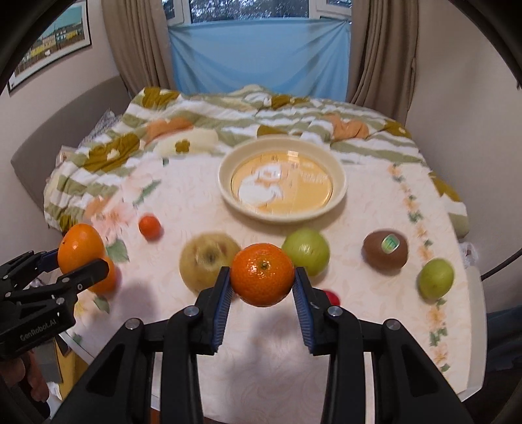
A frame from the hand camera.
If the gripper is at the image centre, which way, right or left, must it move in the image to get away from the kiwi? Left.
Which statement about distance from the camera is true: the small mandarin near column 262, row 273 is nearer or the green apple is nearer? The small mandarin is nearer.
Tapping the kiwi on its left edge sends it which way, away from the centre or toward the centre of the image? Away from the centre.
